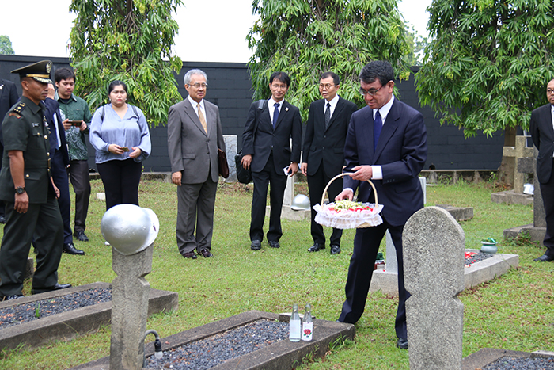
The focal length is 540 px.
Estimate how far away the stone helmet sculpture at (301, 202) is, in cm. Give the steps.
Endpoints: (290, 206), (310, 206)
True size ≈ 35.7 cm
Size in pixels = 310 − 290 = 20 px
Distance = focal length × true size ÷ size in pixels = 540 × 35.7 ÷ 20 = 963.9 cm
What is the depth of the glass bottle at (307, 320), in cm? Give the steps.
Endpoints: (308, 303), (306, 341)
True size ≈ 24.3 cm
Size in pixels = √((308 − 306)² + (341 − 303)²) = 38 px
Distance = focal length × true size ÷ size in pixels = 540 × 24.3 ÷ 38 = 345.3 cm
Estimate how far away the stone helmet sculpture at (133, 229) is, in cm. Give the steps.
Endpoints: (100, 229), (159, 229)
True size ≈ 31.0 cm
Size in pixels = 159 − 100 = 59 px
Distance = focal length × true size ÷ size in pixels = 540 × 31.0 ÷ 59 = 283.7 cm
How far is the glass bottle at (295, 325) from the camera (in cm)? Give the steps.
Endpoints: (294, 303), (294, 341)
True size ≈ 24.4 cm
Size in pixels = 341 − 303 = 38 px
Distance = focal length × true size ÷ size in pixels = 540 × 24.4 ÷ 38 = 346.7 cm
